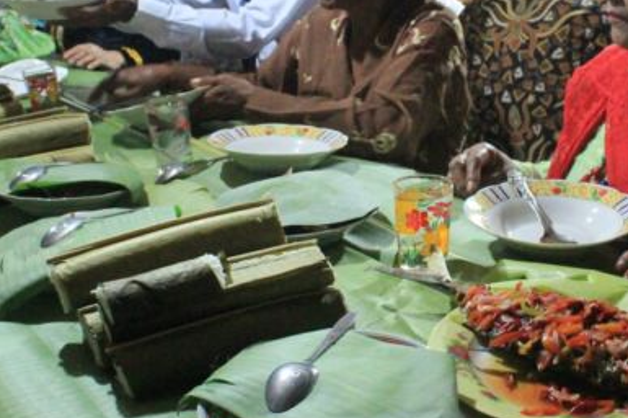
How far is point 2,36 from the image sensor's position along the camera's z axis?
11.4 ft

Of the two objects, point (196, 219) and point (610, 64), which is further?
point (610, 64)

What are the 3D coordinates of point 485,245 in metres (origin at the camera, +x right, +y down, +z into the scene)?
(0.33, 0.07, 1.66)

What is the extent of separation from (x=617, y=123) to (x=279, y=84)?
1434 millimetres

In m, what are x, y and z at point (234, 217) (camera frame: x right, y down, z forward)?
(-0.13, 0.01, 1.43)

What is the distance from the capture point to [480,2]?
2997 millimetres

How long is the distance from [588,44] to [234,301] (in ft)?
6.25

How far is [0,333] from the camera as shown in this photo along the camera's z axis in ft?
4.63

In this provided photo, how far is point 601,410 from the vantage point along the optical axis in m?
1.04

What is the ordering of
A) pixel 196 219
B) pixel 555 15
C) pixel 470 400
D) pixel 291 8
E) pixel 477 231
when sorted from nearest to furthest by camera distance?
pixel 470 400 → pixel 196 219 → pixel 477 231 → pixel 555 15 → pixel 291 8

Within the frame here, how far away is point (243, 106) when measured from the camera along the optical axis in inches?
105

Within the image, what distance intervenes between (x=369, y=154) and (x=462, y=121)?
17.8 inches

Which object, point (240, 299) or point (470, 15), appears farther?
point (470, 15)

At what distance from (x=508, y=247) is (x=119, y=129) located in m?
1.39

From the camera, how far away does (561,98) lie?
2802 millimetres

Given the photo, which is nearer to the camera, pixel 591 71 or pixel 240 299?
pixel 240 299

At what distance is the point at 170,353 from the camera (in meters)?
1.18

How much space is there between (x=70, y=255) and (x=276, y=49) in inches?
73.1

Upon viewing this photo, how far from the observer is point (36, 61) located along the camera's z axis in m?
3.23

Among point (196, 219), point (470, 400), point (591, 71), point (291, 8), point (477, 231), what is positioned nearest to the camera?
point (470, 400)

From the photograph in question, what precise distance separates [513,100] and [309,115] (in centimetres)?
80

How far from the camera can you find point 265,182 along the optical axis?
182 cm

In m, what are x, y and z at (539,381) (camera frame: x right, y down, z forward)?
(0.29, 0.22, 1.12)
